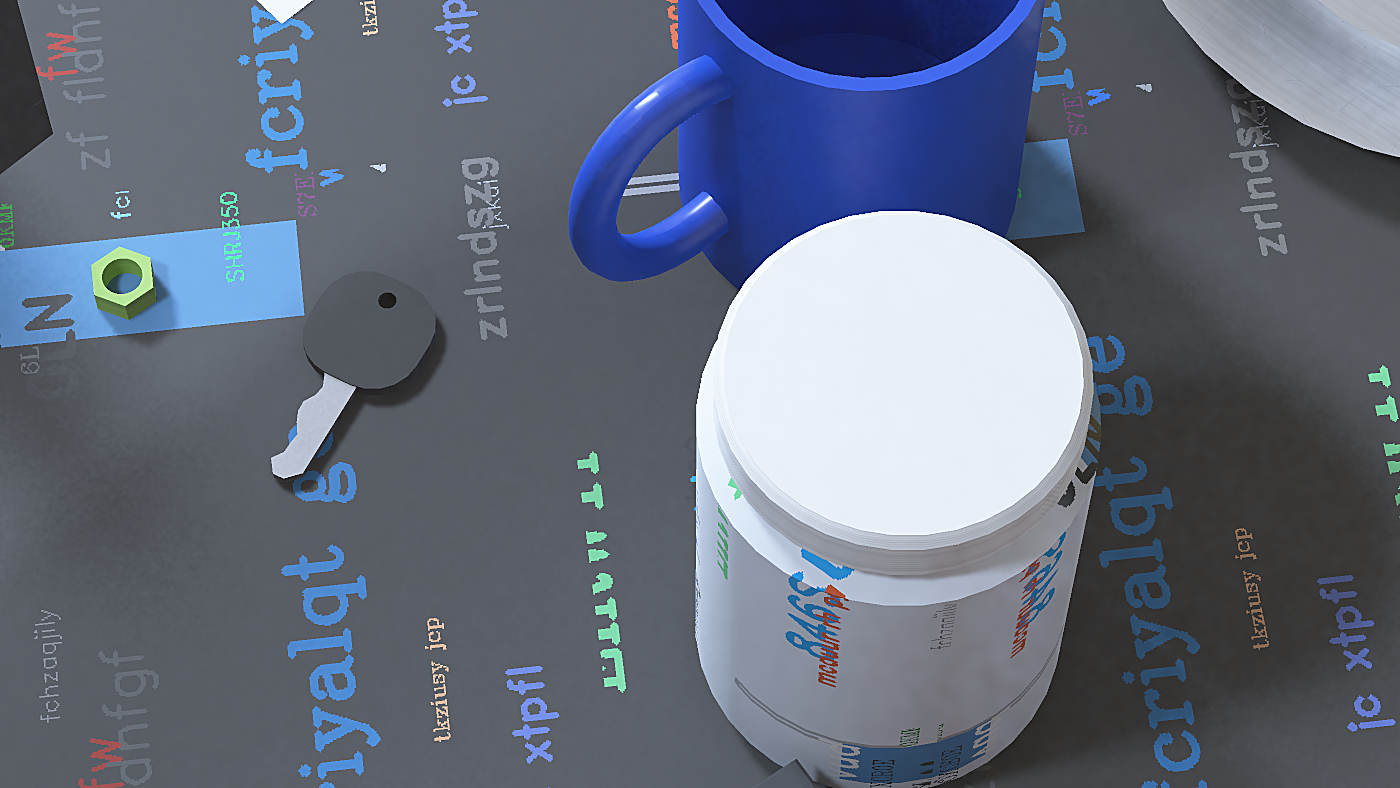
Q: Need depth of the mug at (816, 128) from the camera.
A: Roughly 82.7 cm.
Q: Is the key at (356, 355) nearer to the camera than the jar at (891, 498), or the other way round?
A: The jar.
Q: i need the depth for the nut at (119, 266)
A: Roughly 90.3 cm.
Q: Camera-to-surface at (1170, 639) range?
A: Roughly 86.8 cm.
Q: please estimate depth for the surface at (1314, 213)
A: Roughly 91.4 cm.
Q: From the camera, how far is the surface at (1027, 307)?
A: Roughly 76.6 cm.
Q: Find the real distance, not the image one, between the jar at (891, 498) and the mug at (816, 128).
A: Roughly 10.7 cm.
